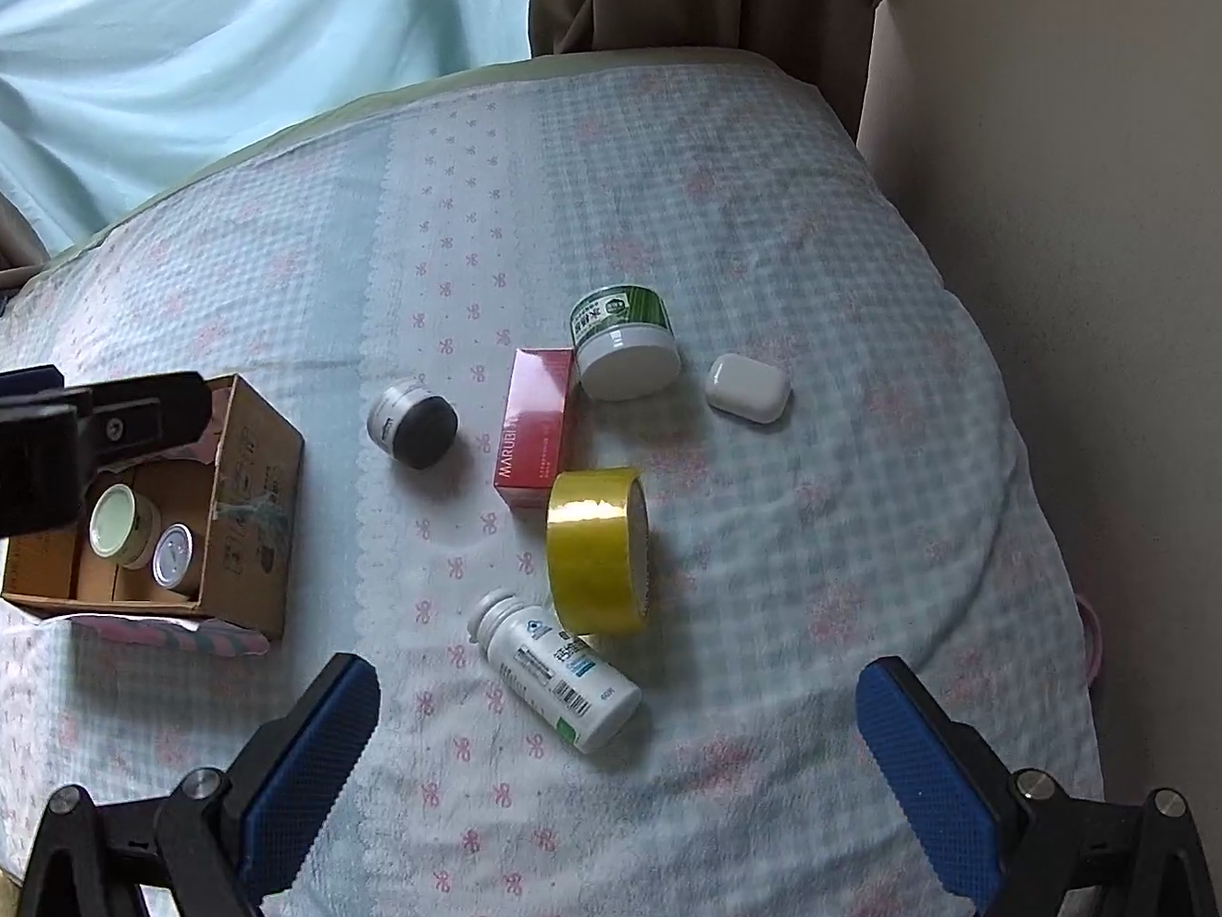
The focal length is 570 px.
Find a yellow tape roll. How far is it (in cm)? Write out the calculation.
Pixel: (599, 512)
Endpoints: (597, 470), (597, 633)
Size in pixels = 633 − 470 = 163 px
True size ≈ 8.6 cm
Depth = focal length × true size ÷ size in pixels = 570 × 8.6 ÷ 163 = 30.1 cm
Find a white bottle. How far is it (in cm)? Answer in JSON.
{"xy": [547, 667], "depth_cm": 29.8}
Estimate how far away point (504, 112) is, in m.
0.54
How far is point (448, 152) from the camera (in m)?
0.53
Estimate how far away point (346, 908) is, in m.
0.28
